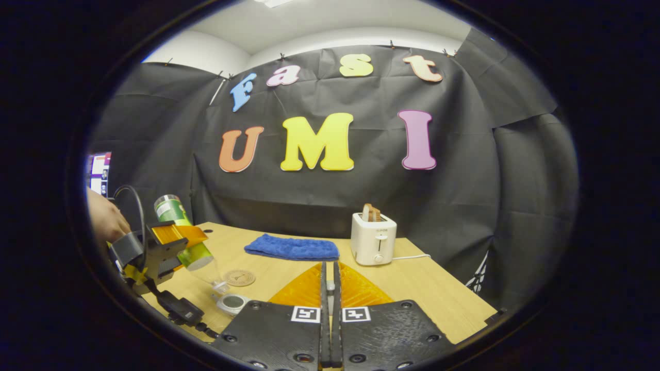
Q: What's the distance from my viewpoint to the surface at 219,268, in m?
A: Roughly 0.369 m from the viewpoint.
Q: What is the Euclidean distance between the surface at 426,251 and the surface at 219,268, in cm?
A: My estimate is 78.9 cm.
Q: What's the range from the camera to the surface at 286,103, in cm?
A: Close to 77.5 cm.
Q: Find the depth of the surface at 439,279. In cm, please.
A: 31.1 cm, roughly.
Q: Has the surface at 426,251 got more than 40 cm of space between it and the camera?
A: Yes.
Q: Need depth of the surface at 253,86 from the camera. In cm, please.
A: Around 85.0 cm.
